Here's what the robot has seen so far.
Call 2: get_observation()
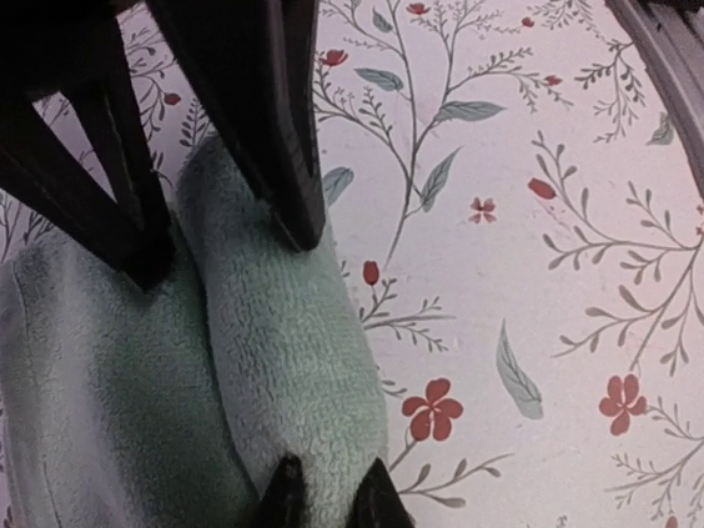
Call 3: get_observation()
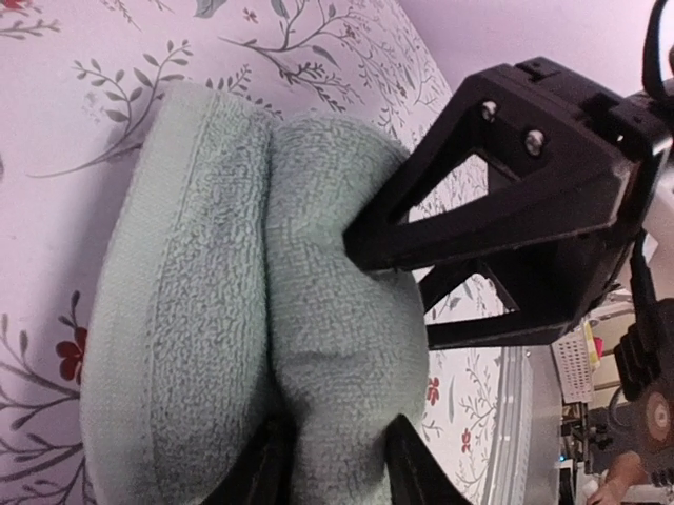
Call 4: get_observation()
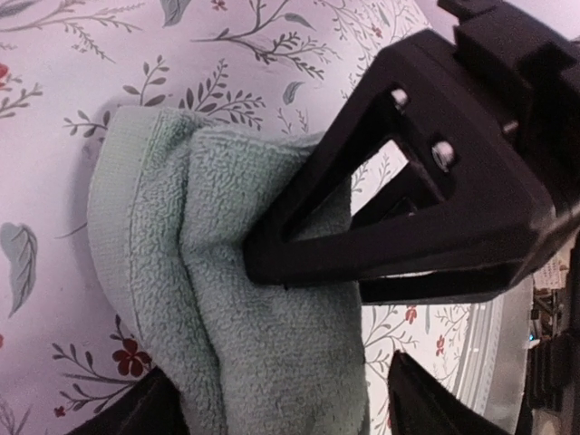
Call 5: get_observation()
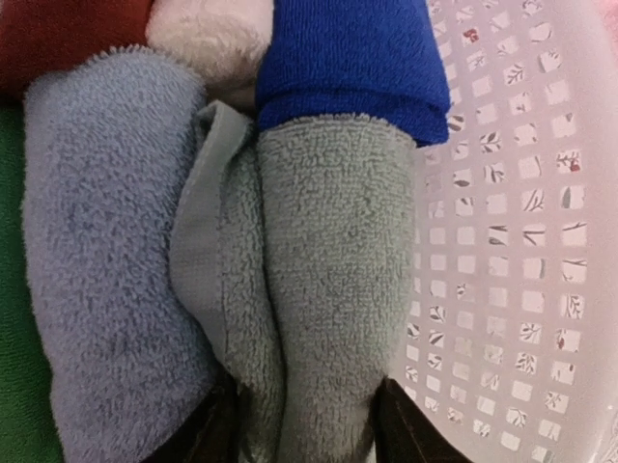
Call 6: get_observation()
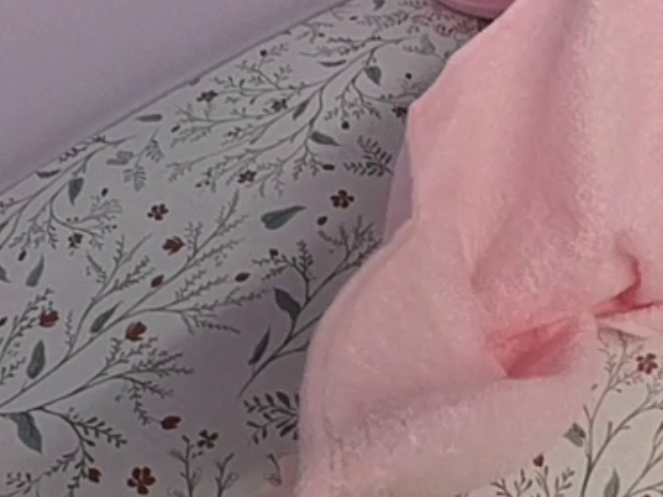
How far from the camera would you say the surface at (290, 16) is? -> 62.1 cm
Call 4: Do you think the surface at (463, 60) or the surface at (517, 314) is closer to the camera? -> the surface at (463, 60)
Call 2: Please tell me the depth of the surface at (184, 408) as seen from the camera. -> 10.5 cm
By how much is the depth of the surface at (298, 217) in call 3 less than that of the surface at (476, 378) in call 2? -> 2.6 cm
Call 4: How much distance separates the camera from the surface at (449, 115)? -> 6.0 cm
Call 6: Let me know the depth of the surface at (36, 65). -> 47.7 cm
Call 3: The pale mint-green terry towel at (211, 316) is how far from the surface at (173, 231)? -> 2.4 cm
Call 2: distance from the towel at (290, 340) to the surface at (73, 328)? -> 8.7 cm
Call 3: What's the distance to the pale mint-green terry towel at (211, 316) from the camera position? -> 8.3 cm
